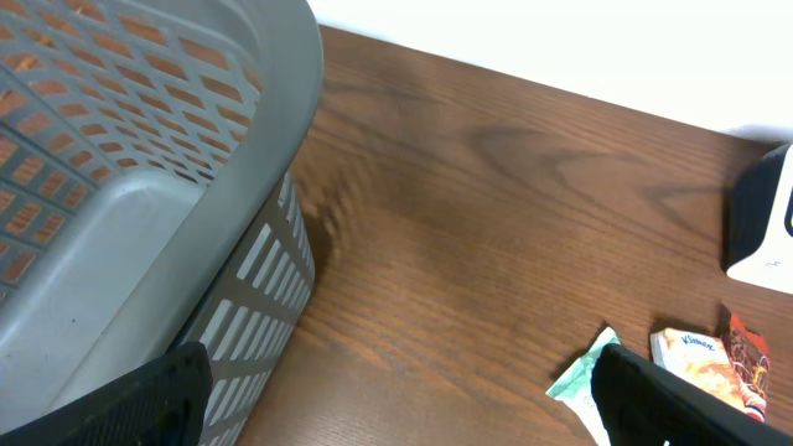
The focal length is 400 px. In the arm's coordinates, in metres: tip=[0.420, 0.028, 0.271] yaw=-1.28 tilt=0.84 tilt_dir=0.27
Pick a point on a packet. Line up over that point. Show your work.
Packet: at (689, 353)
Spot straight below the gripper: (388, 380)
Error right in the picture ≈ 0.248 m
Error up in the picture ≈ 0.023 m
Picture right, in the arm's axes = (cos(yaw), sin(yaw)) = (cos(-1.28), sin(-1.28)) = (0.287, -0.958)
Picture up, in the arm's axes = (-sin(yaw), cos(yaw)) = (0.958, 0.287)
Move = error right * picture right + error up * picture up = 0.248 * (0.287, -0.958) + 0.023 * (0.958, 0.287) = (0.093, -0.231) m
Goal = tip + move = (0.420, 0.028) + (0.093, -0.231) = (0.513, -0.203) m
Distance to move = sqrt(0.093^2 + (-0.231)^2) = 0.249 m
Already lined up (within 0.02 m)? 0.249 >= 0.02, so no
